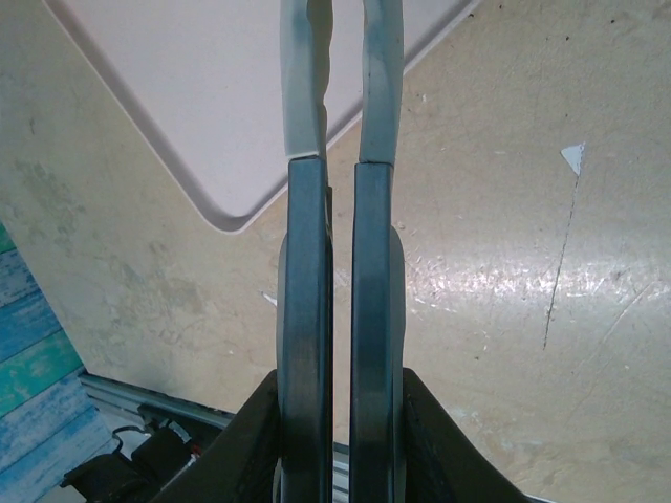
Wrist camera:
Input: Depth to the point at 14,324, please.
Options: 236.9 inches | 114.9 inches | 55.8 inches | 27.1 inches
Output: 27.1 inches
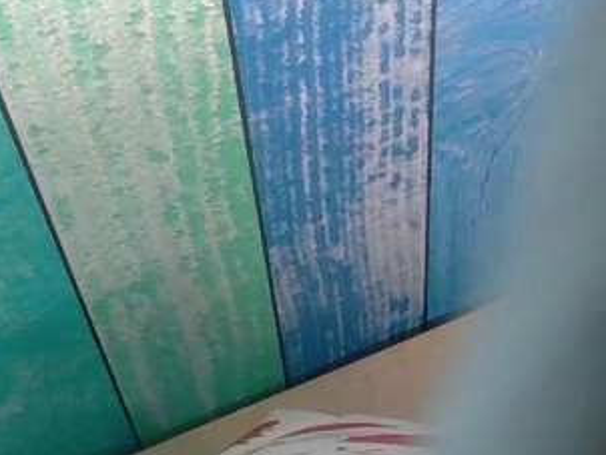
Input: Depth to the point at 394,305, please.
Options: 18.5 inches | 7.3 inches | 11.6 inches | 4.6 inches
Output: 18.5 inches
